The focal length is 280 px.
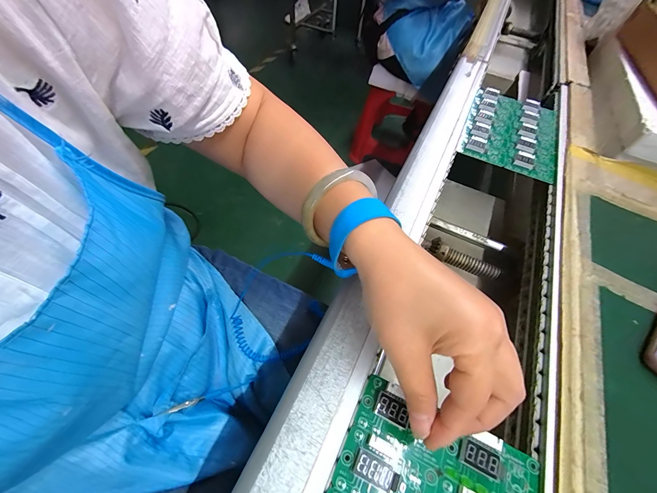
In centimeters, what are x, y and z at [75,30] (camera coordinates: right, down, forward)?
(-13.4, -11.4, 15.0)

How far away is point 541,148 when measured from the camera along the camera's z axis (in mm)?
391

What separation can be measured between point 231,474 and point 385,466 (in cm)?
23.0

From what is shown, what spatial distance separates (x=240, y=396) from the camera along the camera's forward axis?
0.37 metres

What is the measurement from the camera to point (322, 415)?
0.19 meters

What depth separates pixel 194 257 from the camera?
385 mm

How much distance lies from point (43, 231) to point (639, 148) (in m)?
0.61

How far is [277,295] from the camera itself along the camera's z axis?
0.42 m

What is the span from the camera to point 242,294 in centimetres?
39.8

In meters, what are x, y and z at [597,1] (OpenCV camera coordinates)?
(0.787, -0.717, 0.832)

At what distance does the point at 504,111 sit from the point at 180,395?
1.948ft

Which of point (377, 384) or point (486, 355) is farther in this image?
point (377, 384)

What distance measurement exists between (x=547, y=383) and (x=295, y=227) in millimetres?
1162

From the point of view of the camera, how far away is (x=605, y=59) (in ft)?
1.85

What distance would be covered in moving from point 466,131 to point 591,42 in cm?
51.5

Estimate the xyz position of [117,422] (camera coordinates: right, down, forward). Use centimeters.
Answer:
(-19.7, 16.5, 26.5)

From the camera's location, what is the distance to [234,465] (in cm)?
32.9

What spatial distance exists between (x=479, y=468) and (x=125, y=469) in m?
0.31

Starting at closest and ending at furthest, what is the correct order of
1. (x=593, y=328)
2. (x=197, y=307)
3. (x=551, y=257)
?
(x=593, y=328), (x=551, y=257), (x=197, y=307)

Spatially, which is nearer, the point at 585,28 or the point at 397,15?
the point at 585,28

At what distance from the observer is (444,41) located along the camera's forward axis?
1.04 m

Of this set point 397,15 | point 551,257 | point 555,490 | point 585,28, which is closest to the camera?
point 555,490

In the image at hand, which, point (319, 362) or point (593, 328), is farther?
point (593, 328)
